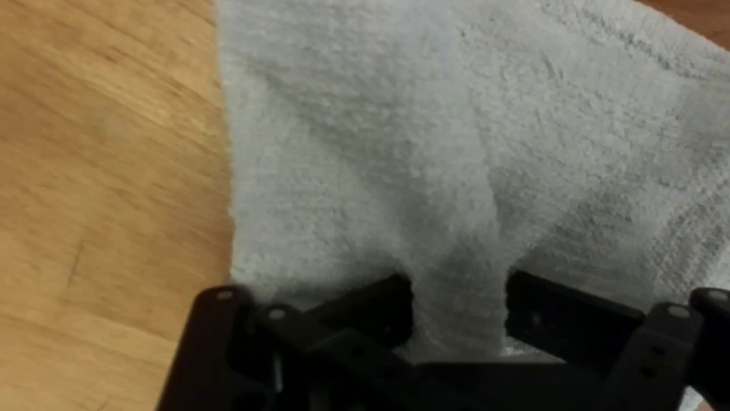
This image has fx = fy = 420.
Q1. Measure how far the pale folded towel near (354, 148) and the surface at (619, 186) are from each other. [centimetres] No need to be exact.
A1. 9 centimeters

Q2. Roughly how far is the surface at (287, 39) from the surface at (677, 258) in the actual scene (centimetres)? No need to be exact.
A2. 15 centimeters

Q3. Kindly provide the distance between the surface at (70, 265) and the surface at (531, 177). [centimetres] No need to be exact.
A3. 15 centimeters

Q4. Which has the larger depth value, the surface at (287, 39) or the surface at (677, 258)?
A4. the surface at (677, 258)

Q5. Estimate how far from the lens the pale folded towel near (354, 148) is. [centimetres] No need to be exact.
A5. 13 centimeters

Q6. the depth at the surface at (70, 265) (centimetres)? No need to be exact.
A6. 13 centimeters

